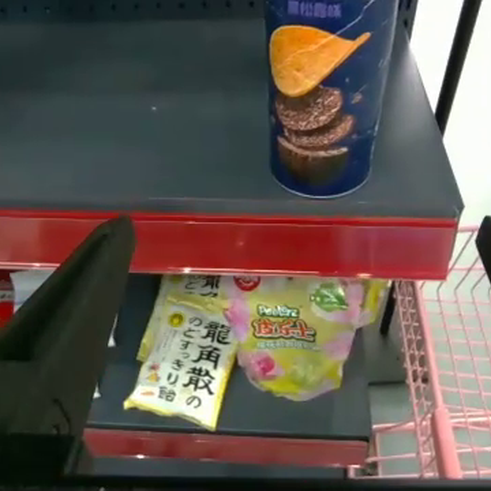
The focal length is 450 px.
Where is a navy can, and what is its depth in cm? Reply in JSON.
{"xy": [330, 34], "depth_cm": 19.8}
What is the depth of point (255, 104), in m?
0.352
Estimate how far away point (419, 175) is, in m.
0.279
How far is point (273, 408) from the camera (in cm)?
60.7
